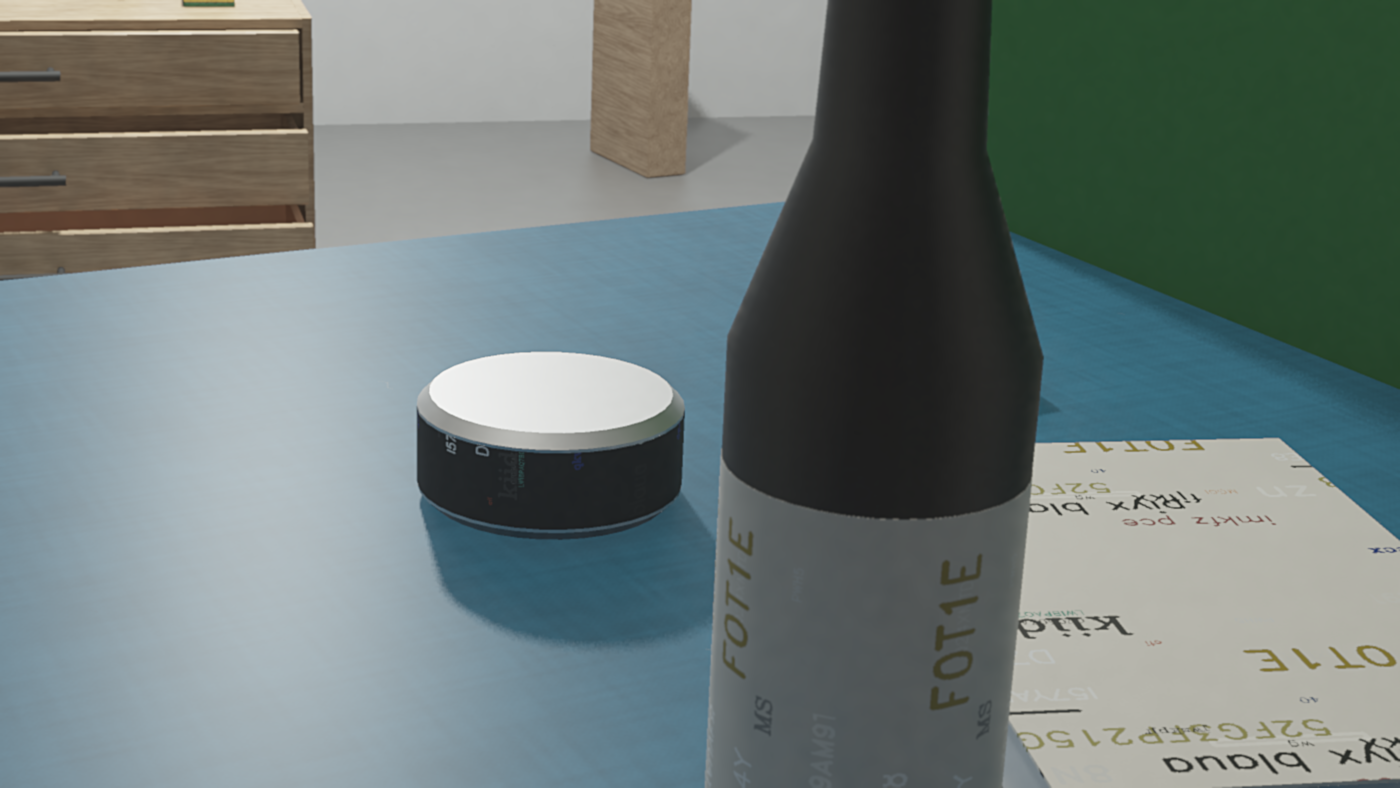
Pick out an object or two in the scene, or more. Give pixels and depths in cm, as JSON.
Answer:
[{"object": "can", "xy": [550, 445], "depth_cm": 65.4}]

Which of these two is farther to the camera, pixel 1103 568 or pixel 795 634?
pixel 1103 568

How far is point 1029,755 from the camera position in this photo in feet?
1.665

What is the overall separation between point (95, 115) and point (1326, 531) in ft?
6.376

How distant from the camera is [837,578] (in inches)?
15.64

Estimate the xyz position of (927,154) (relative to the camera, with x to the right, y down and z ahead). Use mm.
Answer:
(40, -42, 385)

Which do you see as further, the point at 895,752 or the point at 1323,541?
the point at 1323,541

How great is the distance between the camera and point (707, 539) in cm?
67.3

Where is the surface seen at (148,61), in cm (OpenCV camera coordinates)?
(-59.4, -35.8, 234.7)

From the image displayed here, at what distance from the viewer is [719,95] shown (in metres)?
4.263

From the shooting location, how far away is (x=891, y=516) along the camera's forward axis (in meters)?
0.392

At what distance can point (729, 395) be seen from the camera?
1.341 ft

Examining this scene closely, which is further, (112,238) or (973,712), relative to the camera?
(112,238)

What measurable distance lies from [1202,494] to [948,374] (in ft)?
0.996

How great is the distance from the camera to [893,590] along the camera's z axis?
397 millimetres

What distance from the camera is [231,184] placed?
233.8 cm

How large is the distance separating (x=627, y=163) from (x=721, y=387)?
3.045 metres

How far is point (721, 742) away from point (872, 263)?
0.341 feet
